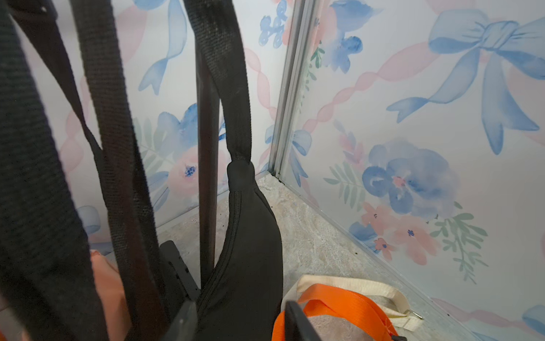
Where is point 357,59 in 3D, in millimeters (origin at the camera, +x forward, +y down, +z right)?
(464, -186, 149)

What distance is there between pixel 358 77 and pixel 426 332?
42.0cm

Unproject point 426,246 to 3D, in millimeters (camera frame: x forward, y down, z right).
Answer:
(500, 135, 285)

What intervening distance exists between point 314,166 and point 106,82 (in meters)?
0.57

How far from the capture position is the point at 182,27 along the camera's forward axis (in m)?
0.34

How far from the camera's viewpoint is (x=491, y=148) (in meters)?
0.38

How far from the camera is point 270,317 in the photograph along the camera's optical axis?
35.0 centimetres

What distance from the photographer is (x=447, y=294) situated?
50.4 centimetres

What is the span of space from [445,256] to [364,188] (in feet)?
0.56

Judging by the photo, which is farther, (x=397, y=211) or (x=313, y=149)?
(x=313, y=149)

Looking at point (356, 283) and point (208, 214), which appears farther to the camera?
point (356, 283)

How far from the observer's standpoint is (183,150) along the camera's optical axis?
45.4 centimetres

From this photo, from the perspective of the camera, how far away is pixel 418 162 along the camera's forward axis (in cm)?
45.6

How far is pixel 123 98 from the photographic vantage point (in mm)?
86

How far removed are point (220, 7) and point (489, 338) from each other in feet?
2.11

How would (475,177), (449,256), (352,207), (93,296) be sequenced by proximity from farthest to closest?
(352,207)
(449,256)
(475,177)
(93,296)

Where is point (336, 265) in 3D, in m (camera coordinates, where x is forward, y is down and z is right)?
(0.490, 0.173, 0.121)

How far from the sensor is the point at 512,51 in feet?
1.10

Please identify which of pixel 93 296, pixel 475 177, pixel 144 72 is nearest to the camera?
pixel 93 296

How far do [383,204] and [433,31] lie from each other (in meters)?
0.29

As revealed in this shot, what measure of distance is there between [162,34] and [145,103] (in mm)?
96

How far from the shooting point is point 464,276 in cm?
47.1

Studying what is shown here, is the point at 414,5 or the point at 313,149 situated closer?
the point at 414,5
